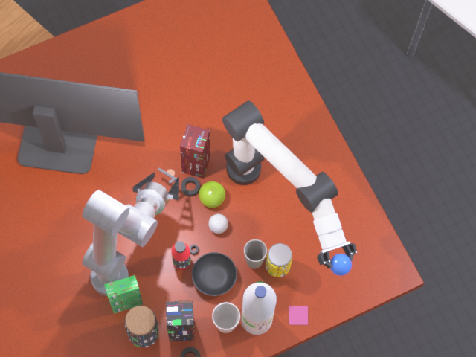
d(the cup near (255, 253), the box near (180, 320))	1.2 ft
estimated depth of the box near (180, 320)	9.6 ft
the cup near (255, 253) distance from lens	10.4 ft
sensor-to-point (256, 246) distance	10.3 ft
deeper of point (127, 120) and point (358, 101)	point (358, 101)
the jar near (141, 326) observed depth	9.7 ft
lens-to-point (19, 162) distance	10.7 ft
